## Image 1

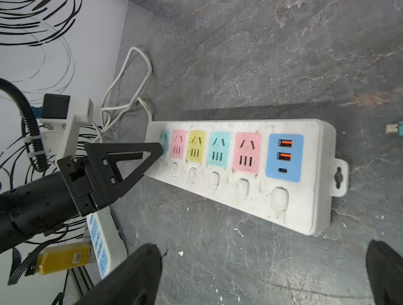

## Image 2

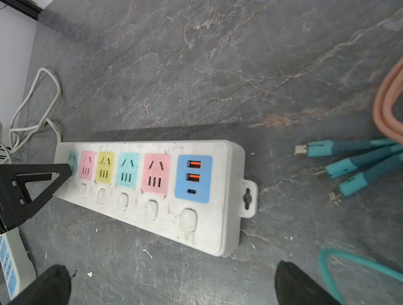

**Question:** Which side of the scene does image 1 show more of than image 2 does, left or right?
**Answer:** Left.

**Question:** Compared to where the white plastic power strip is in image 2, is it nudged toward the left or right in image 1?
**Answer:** Right.

